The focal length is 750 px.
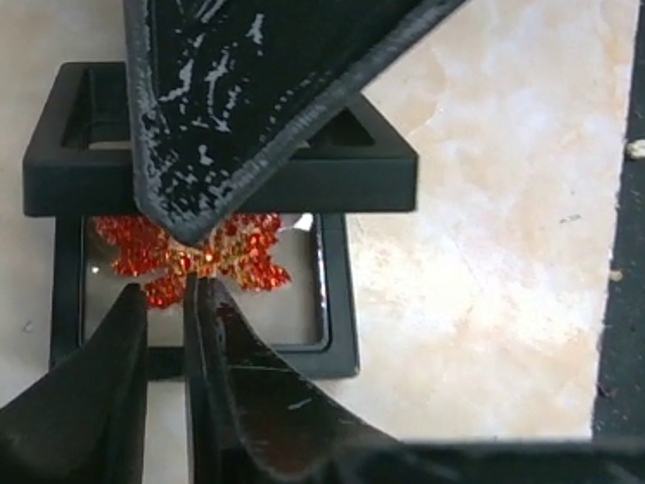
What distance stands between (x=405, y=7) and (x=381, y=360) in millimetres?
103

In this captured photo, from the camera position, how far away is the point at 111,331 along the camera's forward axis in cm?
11.7

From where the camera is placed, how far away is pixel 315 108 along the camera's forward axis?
11.0 centimetres

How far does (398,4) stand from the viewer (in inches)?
4.09

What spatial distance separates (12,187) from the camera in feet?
0.588

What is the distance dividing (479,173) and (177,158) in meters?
0.112

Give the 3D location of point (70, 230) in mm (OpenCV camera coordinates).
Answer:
(-60, -2, 170)

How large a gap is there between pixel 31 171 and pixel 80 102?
43 millimetres

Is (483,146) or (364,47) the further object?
(483,146)

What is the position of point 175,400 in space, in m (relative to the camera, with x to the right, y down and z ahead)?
(-0.034, 0.036, 0.171)

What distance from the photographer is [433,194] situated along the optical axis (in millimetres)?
202

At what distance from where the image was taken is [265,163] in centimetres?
11.6

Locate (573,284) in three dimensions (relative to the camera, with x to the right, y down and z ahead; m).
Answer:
(0.061, 0.010, 0.202)

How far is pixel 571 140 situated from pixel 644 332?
54 millimetres

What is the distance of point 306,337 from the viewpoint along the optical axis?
182 mm

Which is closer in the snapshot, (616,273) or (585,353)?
(585,353)

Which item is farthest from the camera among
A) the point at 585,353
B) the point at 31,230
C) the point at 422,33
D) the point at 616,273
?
the point at 616,273

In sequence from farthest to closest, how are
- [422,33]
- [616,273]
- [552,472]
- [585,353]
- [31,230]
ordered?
[616,273]
[585,353]
[31,230]
[422,33]
[552,472]

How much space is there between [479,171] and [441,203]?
14 mm

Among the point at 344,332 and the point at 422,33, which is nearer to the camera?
the point at 422,33

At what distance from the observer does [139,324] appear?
12.9 centimetres

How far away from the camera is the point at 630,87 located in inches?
8.80

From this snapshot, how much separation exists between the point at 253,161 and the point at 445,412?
0.095 meters
